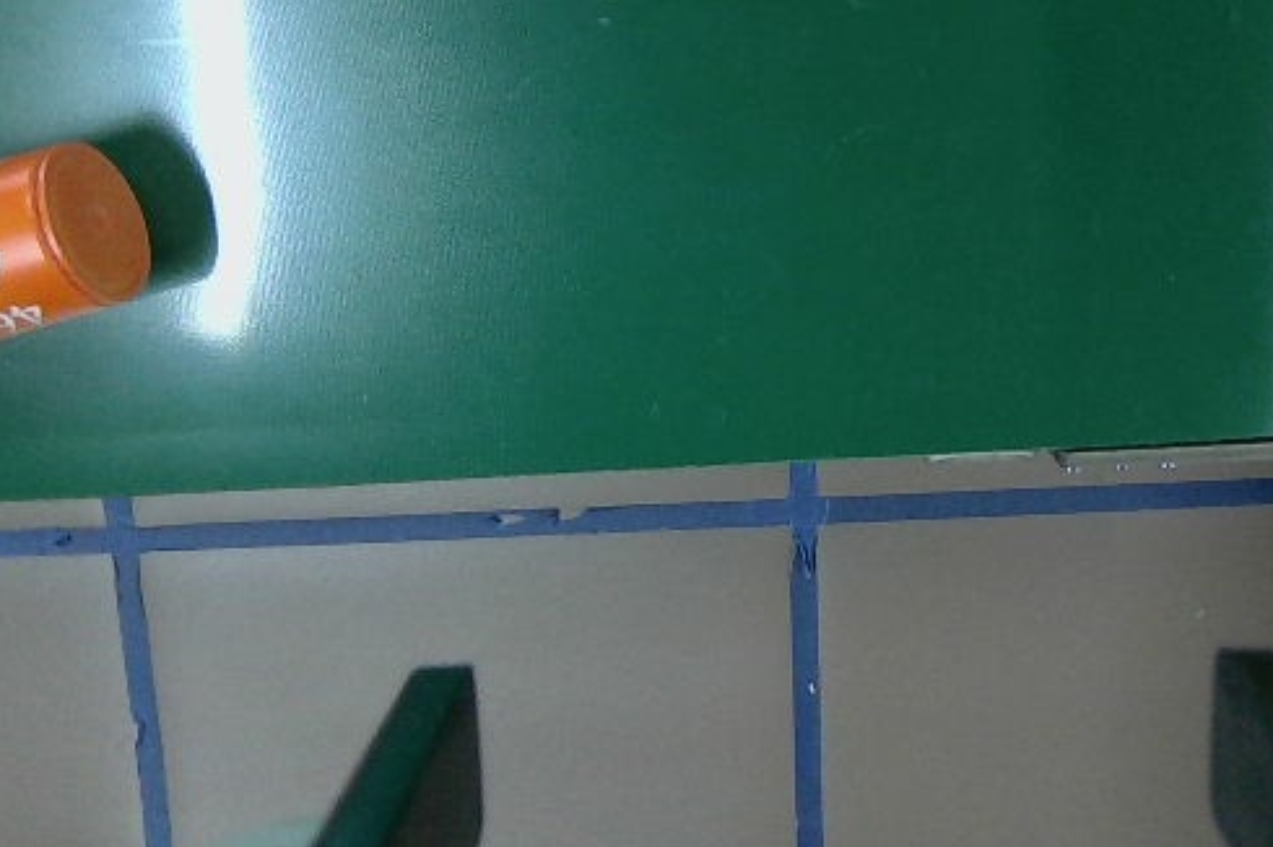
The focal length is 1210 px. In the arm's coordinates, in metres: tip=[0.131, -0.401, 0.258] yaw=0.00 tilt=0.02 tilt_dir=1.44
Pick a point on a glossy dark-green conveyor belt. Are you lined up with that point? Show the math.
Glossy dark-green conveyor belt: pixel (918, 196)
Spot straight below the gripper: (790, 385)
Error right in the image ~ 0.038 m
Error up in the image ~ 0.054 m
Image right, in the arm's axes = (cos(yaw), sin(yaw)) = (cos(0.00), sin(0.00)) = (1.000, 0.000)
Image up, in the arm's axes = (-sin(yaw), cos(yaw)) = (0.000, 1.000)
Move = error right * image right + error up * image up = 0.038 * (1.000, 0.000) + 0.054 * (0.000, 1.000) = (0.038, 0.054) m
Goal = tip + move = (0.131, -0.401) + (0.038, 0.054) = (0.169, -0.347) m
Length of the move = sqrt(0.038**2 + 0.054**2) = 0.066 m
Lined up (within 0.02 m)? 0.066 >= 0.02, so no
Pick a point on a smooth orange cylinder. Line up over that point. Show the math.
Smooth orange cylinder: pixel (29, 242)
Spot straight below the gripper: (790, 385)
Error right in the image ~ -0.199 m
Error up in the image ~ 0.049 m
Image right, in the arm's axes = (cos(yaw), sin(yaw)) = (cos(0.00), sin(0.00)) = (1.000, 0.000)
Image up, in the arm's axes = (-sin(yaw), cos(yaw)) = (0.000, 1.000)
Move = error right * image right + error up * image up = -0.199 * (1.000, 0.000) + 0.049 * (0.000, 1.000) = (-0.199, 0.049) m
Goal = tip + move = (0.131, -0.401) + (-0.199, 0.049) = (-0.068, -0.352) m
Length of the move = sqrt((-0.199)**2 + 0.049**2) = 0.205 m
Lined up before moving (within 0.02 m)? 0.205 >= 0.02, so no
